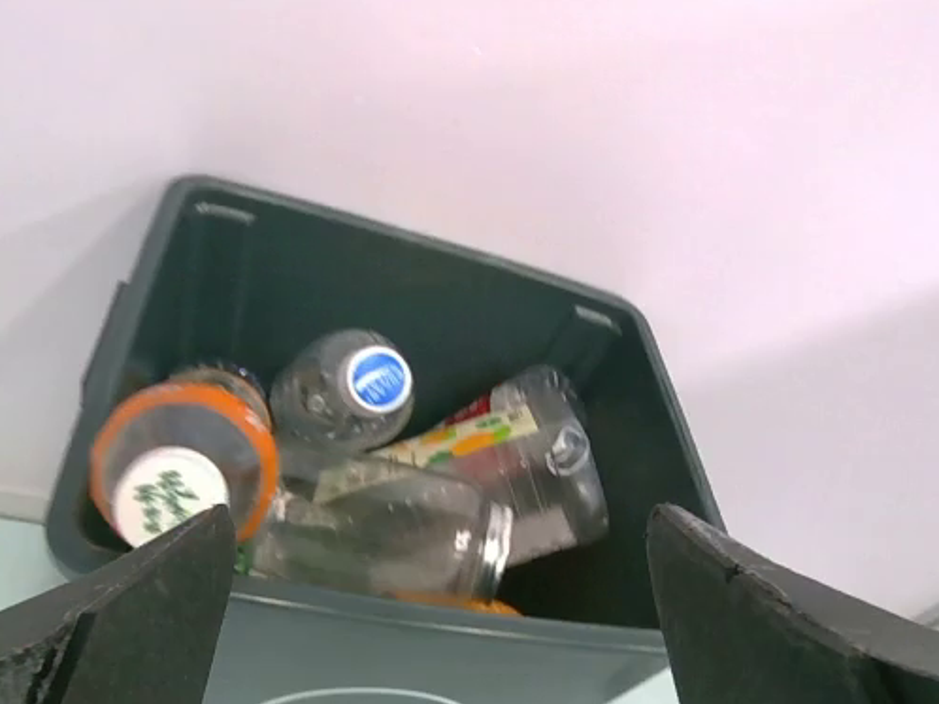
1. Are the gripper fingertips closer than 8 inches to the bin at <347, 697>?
Nope
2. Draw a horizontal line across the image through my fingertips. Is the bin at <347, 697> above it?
Nope
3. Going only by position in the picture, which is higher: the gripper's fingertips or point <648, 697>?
The gripper's fingertips
